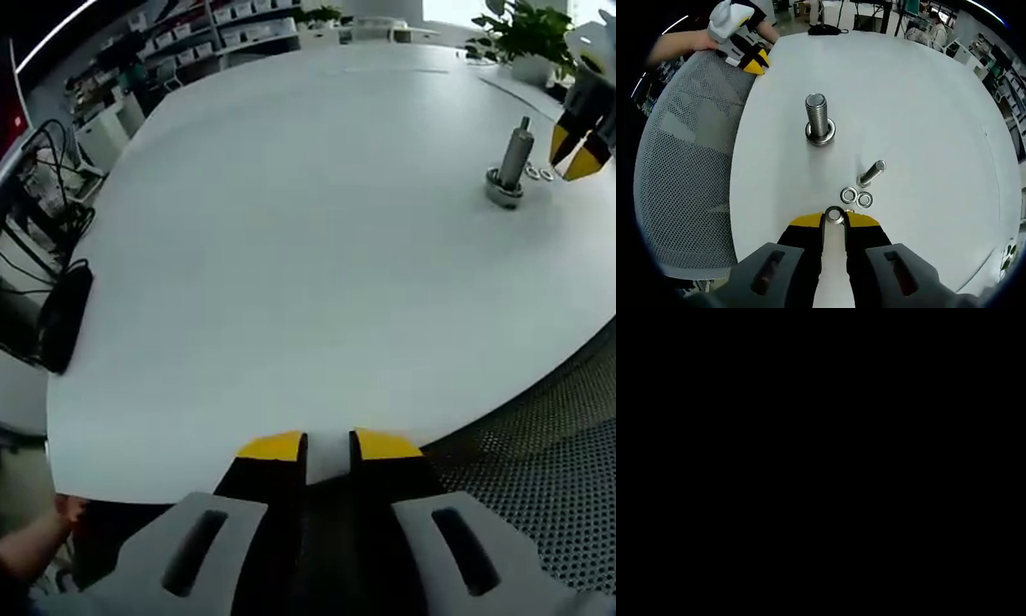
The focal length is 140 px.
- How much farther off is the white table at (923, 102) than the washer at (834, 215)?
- 7.4 centimeters.
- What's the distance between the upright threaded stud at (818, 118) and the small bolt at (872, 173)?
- 7.0 centimeters.
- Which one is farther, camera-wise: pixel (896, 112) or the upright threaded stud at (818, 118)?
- Pixel (896, 112).
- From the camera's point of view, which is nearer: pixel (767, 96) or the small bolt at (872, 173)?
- The small bolt at (872, 173).
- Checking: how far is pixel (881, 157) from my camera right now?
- 16.4 centimeters.
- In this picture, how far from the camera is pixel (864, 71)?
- 23.3 centimeters.
